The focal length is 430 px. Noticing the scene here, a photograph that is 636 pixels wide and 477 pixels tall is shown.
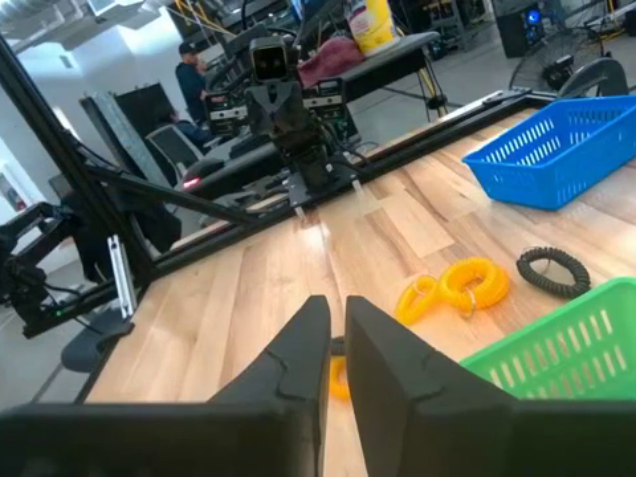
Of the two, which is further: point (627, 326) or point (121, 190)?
point (121, 190)

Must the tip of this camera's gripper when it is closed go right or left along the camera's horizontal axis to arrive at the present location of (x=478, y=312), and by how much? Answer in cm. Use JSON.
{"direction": "right", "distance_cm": 12.6}

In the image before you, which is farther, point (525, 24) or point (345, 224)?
point (525, 24)

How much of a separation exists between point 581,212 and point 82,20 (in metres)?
5.597

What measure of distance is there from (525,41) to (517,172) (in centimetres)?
554.8

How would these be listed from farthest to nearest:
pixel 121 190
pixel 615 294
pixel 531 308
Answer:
1. pixel 121 190
2. pixel 531 308
3. pixel 615 294

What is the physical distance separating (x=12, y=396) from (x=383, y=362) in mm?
3363

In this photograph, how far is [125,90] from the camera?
5015mm

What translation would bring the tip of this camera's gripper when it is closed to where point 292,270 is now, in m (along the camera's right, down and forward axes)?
(-0.040, 0.024, 0.465)

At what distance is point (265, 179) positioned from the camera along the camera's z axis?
1103 millimetres

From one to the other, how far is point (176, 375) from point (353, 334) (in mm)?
426

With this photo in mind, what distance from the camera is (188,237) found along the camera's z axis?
34.76 inches

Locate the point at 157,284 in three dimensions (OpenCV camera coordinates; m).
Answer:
(-0.294, 0.083, 0.765)

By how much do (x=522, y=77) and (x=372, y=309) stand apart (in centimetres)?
304.1

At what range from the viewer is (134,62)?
495.3 centimetres

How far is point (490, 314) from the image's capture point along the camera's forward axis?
34.9 cm

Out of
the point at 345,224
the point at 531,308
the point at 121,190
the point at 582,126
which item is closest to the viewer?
the point at 531,308

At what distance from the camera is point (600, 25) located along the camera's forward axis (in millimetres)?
4129

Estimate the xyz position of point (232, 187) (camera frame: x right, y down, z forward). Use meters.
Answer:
(-0.223, -0.132, 1.107)

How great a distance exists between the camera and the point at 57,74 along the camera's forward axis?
4789 mm

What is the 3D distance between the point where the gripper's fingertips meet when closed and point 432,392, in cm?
4.9

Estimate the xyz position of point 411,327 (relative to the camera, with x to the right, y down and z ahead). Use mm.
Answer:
(80, 77, 373)

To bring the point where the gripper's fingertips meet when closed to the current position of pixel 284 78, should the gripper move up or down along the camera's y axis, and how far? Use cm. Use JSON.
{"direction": "up", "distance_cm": 23.2}

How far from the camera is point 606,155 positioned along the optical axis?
1.411 ft

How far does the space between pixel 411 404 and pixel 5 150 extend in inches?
232.43

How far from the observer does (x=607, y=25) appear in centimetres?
409.7

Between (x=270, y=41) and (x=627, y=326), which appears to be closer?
(x=627, y=326)
